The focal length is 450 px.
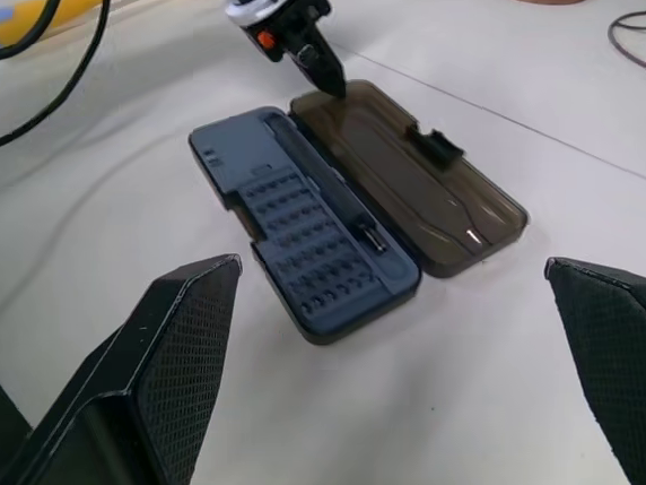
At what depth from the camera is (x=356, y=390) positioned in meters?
0.232

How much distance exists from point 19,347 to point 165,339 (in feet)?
0.774

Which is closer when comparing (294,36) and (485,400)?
(485,400)

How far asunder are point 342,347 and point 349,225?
0.245 ft

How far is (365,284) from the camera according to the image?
25.1cm

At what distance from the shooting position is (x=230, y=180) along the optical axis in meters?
0.300

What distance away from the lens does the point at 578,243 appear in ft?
0.958

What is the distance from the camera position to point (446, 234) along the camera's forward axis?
28.1 centimetres

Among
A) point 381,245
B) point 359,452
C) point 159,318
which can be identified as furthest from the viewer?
point 381,245

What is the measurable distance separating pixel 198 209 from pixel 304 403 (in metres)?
0.156

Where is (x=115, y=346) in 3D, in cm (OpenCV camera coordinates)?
(-3.0, 1.5, 6.5)

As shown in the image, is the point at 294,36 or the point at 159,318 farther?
the point at 294,36

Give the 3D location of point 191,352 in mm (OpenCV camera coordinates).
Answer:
(-22, 18, 74)

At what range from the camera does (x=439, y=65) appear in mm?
444

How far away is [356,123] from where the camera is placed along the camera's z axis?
0.351m

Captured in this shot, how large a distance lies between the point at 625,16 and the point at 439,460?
0.565 m

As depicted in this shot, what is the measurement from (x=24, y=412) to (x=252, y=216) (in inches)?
6.24

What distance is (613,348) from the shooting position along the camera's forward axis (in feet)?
0.249

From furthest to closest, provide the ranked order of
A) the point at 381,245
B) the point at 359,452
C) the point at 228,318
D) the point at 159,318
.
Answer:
the point at 381,245 > the point at 359,452 > the point at 228,318 > the point at 159,318

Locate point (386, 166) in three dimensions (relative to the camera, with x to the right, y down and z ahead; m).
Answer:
(0.046, -0.055, 0.322)

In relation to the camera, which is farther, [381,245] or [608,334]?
[381,245]

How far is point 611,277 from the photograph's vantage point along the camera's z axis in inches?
3.12

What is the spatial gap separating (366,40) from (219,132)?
0.762 feet
